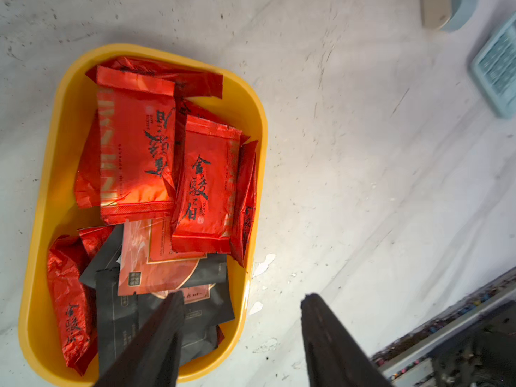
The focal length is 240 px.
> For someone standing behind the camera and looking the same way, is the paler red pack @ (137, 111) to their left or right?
left
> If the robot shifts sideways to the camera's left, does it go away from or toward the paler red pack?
toward
